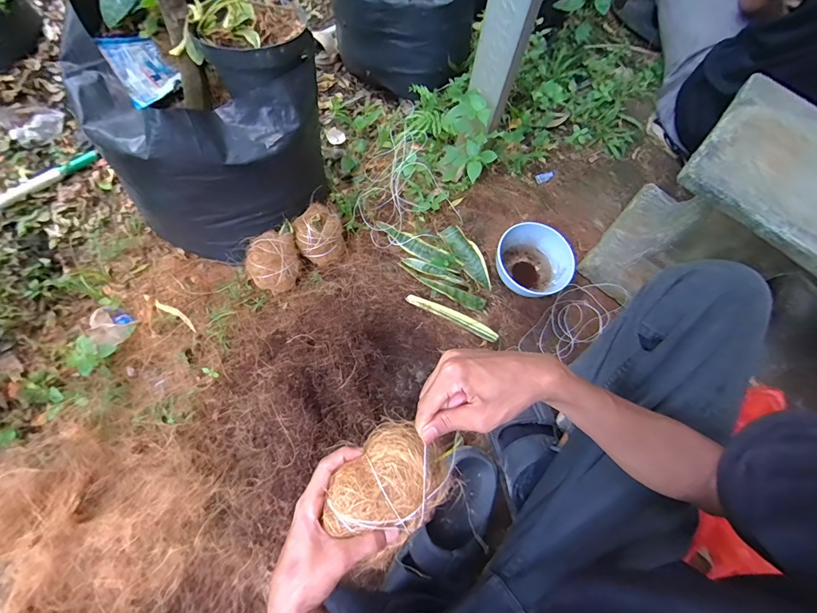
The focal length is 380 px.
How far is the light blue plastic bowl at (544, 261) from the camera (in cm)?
74.5
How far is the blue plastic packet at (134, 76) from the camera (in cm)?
57.3
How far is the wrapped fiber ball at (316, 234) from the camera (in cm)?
70.2
